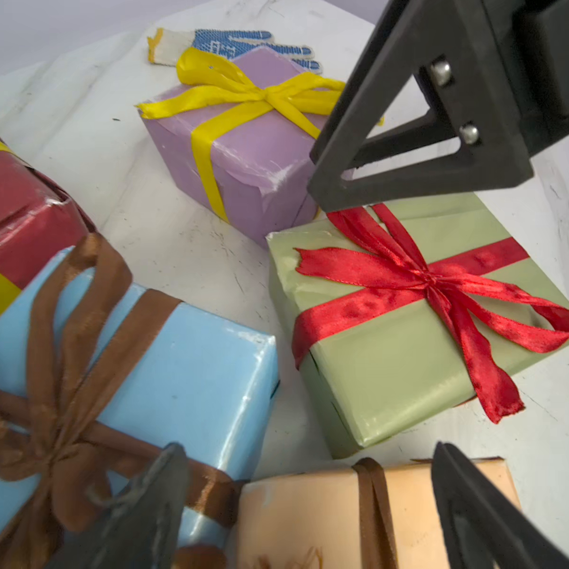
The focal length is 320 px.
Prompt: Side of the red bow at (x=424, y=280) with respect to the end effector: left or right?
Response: right

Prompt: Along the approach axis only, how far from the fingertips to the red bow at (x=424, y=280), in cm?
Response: 11.2

